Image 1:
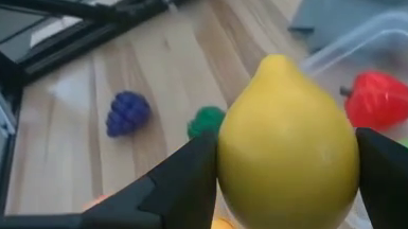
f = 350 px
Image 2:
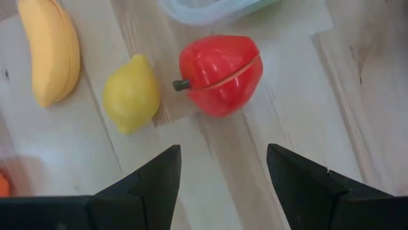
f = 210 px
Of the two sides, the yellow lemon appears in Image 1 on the right.
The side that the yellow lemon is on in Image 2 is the left.
